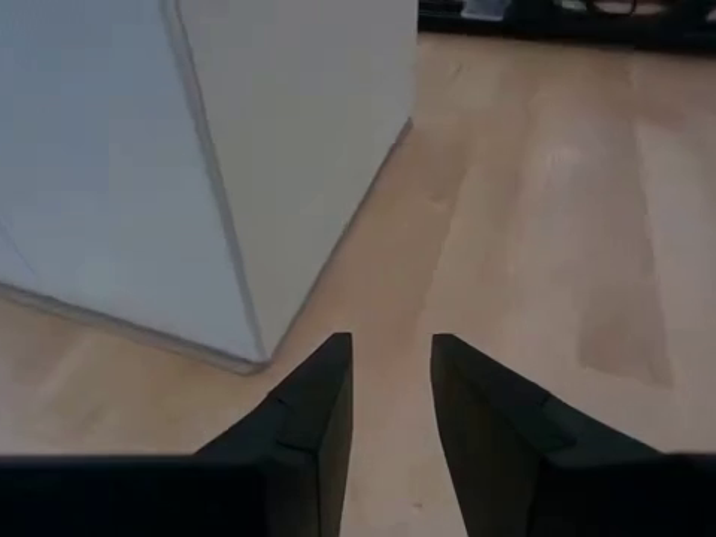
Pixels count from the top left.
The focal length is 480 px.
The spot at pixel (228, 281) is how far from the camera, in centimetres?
~20.0 cm.
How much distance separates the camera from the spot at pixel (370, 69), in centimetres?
~29.0 cm.
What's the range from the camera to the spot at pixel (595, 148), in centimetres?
~39.6 cm.
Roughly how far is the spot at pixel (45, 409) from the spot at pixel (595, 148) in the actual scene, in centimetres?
~41.8 cm.
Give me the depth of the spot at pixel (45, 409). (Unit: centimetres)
~23.0 cm.
